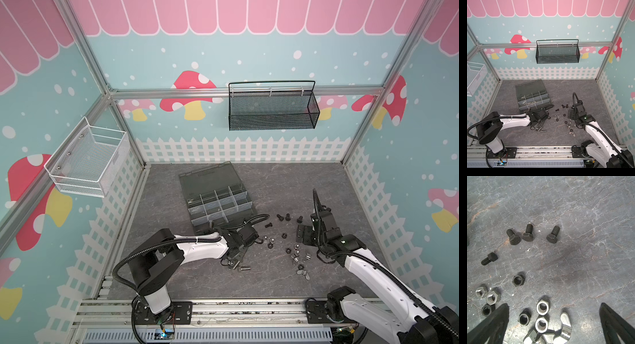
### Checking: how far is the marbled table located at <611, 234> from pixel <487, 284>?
28.7 cm

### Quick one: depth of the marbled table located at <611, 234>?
19.4 cm

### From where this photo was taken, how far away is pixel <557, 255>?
20.2 cm

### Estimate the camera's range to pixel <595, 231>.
19.9 cm

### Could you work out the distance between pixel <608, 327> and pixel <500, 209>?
29.0 cm

